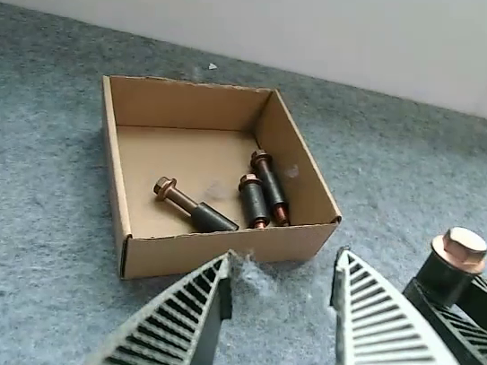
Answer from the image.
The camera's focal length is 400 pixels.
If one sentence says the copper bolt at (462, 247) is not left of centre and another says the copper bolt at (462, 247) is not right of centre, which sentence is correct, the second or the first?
the first
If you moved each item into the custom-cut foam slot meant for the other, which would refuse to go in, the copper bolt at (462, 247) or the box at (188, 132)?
the box
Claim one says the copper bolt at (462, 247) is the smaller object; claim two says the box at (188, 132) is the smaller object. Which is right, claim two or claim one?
claim one
